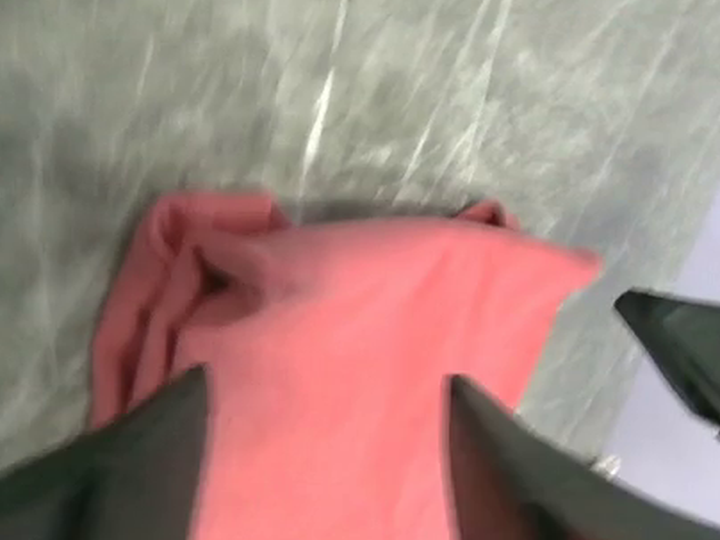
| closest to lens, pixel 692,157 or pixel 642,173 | Pixel 642,173 |
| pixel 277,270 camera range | 18.6 cm |
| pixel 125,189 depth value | 17.9 cm |
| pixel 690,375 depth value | 33.8 cm |
